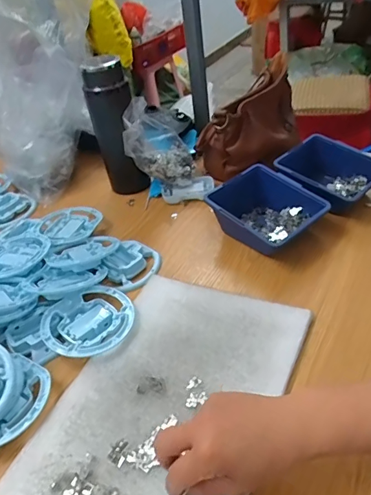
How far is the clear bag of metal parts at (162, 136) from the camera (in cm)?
71.3
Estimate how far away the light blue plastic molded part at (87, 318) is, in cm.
50.1
